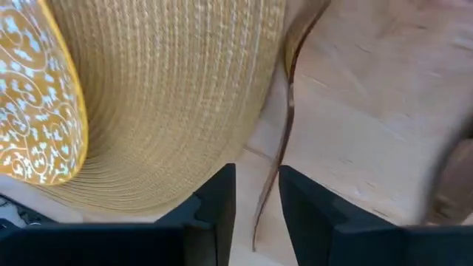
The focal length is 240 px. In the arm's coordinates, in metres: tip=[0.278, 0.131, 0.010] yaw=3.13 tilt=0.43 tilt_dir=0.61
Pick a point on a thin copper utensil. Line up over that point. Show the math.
Thin copper utensil: pixel (284, 133)
Spot straight below the gripper: (269, 149)
Offset right in the picture ≈ 0.007 m
Offset up in the picture ≈ 0.011 m
Picture right, in the arm's axes = (cos(yaw), sin(yaw)) = (cos(3.13), sin(3.13)) = (-1.000, 0.012)
Picture up, in the arm's axes = (-sin(yaw), cos(yaw)) = (-0.012, -1.000)
Move = offset right × picture right + offset up × picture up = 0.007 × (-1.000, 0.012) + 0.011 × (-0.012, -1.000) = (-0.007, -0.011) m
Target = tip + move = (0.278, 0.131) + (-0.007, -0.011) = (0.271, 0.120) m
Length of the move = √((-0.007)² + (-0.011)²) = 0.013 m
Lined up already (within 0.02 m)? 0.013 < 0.02, so yes
